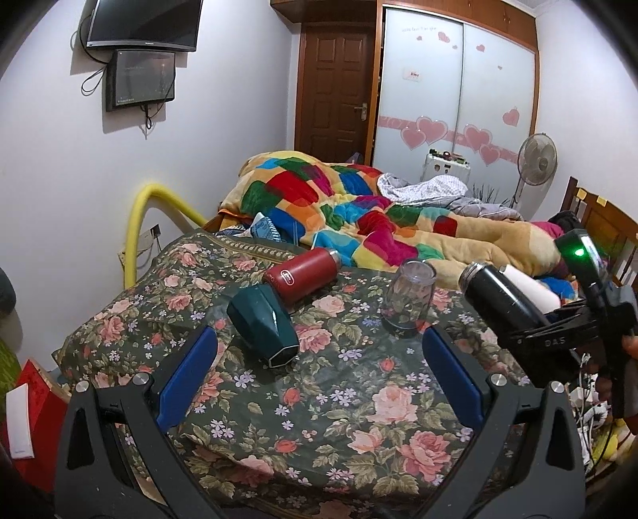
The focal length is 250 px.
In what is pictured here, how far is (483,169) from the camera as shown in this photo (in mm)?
1739

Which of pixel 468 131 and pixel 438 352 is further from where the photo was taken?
pixel 468 131

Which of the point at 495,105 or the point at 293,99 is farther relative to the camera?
the point at 293,99

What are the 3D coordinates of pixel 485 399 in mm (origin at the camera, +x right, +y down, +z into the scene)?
(55, 47, 57)

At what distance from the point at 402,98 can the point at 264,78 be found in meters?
1.286

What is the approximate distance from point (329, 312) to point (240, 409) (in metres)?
0.188

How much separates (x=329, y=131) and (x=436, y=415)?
2.840 meters

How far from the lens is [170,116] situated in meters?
1.004

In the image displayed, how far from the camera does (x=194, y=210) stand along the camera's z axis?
145.7 cm

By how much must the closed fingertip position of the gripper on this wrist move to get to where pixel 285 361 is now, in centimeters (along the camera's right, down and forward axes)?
(-4.0, 8.9, 14.1)

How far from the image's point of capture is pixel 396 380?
26.2 centimetres

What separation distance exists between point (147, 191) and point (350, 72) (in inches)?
92.67

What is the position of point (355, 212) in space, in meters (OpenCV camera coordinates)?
(0.124, -0.155, 0.837)

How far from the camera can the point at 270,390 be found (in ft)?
0.823

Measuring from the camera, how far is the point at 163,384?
2.54 inches

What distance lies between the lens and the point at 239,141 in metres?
1.793

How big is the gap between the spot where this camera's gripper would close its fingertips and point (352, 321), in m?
0.225

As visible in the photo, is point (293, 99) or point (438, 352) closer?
point (438, 352)

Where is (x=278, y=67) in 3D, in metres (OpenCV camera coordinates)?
(-0.437, -1.993, 1.981)

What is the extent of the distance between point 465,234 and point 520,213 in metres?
1.742

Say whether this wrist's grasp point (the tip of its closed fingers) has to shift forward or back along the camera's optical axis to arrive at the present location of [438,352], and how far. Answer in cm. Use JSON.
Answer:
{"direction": "back", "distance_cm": 3.9}

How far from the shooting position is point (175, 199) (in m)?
1.178

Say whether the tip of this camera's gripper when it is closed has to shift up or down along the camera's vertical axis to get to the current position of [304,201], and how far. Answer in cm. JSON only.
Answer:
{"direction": "up", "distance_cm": 20.9}

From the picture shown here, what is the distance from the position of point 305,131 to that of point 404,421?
9.618ft

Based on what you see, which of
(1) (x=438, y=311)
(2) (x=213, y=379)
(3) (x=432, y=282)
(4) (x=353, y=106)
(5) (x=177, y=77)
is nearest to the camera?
(2) (x=213, y=379)

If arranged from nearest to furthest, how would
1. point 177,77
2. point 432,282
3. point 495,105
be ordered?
point 432,282 → point 177,77 → point 495,105

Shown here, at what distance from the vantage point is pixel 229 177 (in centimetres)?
179.4
